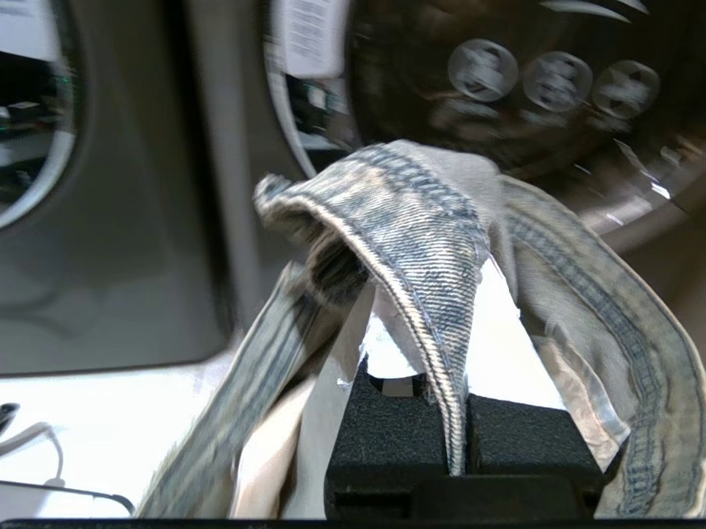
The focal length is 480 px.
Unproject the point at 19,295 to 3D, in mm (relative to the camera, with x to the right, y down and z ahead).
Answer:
(-426, 40, 649)

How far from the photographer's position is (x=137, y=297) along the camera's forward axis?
678 millimetres

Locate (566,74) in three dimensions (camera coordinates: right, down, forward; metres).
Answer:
(0.199, -0.178, 0.428)

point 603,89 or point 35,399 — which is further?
point 35,399

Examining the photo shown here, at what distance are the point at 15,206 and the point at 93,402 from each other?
360 millimetres

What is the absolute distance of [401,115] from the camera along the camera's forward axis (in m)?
0.458

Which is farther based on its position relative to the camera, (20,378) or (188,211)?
(20,378)

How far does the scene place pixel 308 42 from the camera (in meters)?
0.406

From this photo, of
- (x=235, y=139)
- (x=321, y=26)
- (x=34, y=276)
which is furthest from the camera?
(x=34, y=276)

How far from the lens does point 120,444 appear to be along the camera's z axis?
0.732 meters

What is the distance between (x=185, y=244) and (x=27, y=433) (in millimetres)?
392

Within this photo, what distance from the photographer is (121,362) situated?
2.559 ft

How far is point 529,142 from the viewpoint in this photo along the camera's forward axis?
1.576 feet

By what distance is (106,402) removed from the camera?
0.773 metres

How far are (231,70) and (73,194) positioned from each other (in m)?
0.238

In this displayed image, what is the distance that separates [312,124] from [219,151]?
0.120m

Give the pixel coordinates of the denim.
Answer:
(421,227)

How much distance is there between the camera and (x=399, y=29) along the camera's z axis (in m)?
0.401
